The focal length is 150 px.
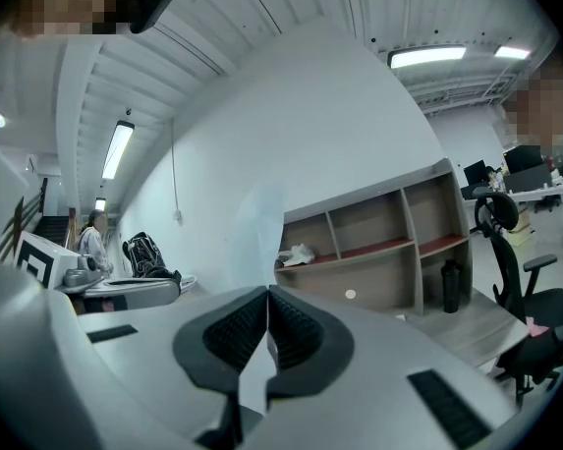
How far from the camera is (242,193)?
936 mm

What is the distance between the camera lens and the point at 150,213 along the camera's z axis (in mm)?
1600

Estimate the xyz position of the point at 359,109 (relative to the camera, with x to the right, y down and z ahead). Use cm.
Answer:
(41.9, -59.5, 60.7)

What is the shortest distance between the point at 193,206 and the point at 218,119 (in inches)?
31.07

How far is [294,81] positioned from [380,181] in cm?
83.3

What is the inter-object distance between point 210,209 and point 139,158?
2.121m

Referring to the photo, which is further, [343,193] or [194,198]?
[194,198]

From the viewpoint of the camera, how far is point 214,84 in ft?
3.358

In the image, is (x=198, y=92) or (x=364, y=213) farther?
(x=198, y=92)

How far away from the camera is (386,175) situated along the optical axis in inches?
23.54

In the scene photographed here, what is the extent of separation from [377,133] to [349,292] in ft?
2.639

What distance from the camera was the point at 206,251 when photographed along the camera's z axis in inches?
44.21

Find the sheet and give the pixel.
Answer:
[259,226]

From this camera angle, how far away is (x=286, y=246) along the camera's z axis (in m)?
0.824

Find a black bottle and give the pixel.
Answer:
[450, 285]

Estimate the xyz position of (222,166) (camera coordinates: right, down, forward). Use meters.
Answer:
(-0.435, -0.433, 1.000)

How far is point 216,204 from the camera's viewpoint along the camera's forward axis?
3.419 feet

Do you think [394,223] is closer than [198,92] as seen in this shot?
Yes

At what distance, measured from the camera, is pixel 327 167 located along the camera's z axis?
0.709m
